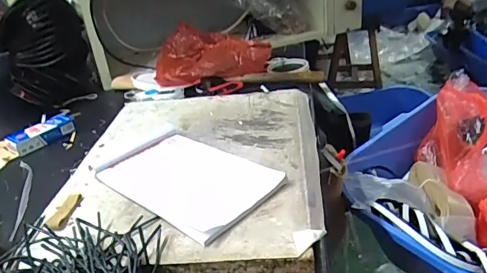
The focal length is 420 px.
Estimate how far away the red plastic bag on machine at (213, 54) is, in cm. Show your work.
Edge pixels: (162, 46), (265, 70)
True span ≈ 22.7 cm
Apparent span = sqrt((265 - 162)^2 + (70 - 46)^2) = 106 px
Depth = focal length * true span / apparent span = 420 * 22.7 / 106 = 89.9 cm
